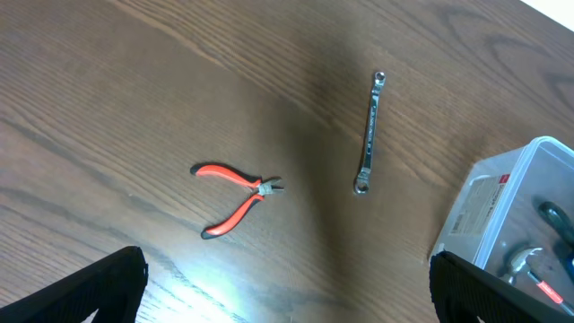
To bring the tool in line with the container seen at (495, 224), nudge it right.
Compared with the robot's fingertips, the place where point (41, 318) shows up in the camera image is lower.
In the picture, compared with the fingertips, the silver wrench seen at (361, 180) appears higher.
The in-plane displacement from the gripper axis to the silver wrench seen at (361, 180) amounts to 3.6 inches to the right and 4.4 inches down.
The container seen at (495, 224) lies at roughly 11.1 inches from the camera.
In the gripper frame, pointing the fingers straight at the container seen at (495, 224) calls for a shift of 8.0 inches to the right and 4.2 inches down.
